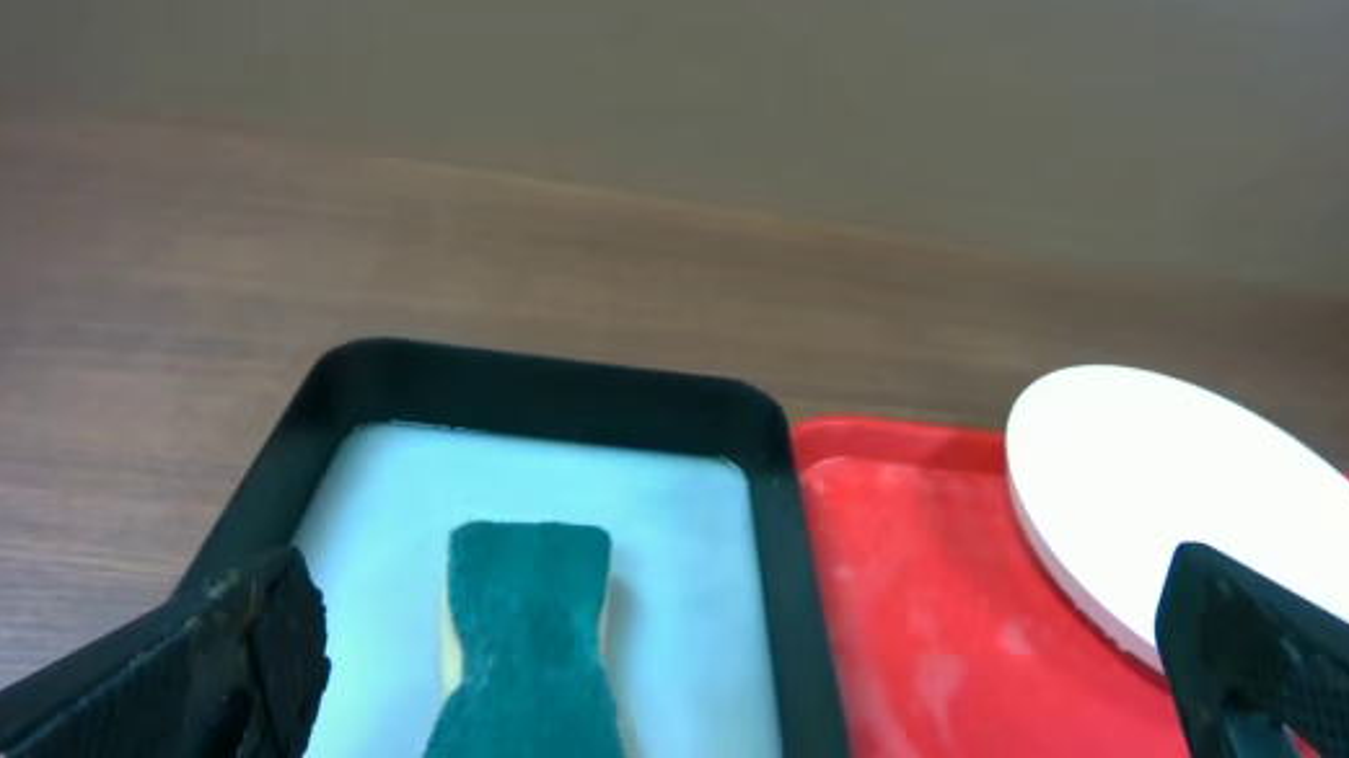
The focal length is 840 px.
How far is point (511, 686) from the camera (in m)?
0.233
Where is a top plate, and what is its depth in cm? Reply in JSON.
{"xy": [1150, 469], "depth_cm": 41.2}
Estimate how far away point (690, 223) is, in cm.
58.8
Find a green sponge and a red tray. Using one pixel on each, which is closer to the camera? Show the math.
Green sponge: at (529, 702), depth ≈ 23.0 cm
Red tray: at (980, 671), depth ≈ 30.5 cm
Comparison: 23.0 < 30.5
Closer to the camera: green sponge
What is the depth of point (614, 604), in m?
0.299
